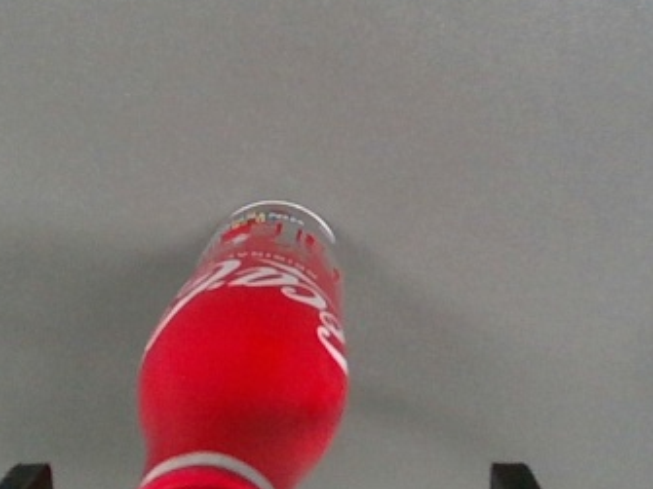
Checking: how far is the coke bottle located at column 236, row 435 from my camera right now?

0.15m

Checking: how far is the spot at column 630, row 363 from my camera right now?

0.30m

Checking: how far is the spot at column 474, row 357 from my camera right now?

0.30m

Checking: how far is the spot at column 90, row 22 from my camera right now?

0.27m

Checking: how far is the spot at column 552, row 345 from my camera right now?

0.30m

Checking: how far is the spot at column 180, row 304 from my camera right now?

0.19m

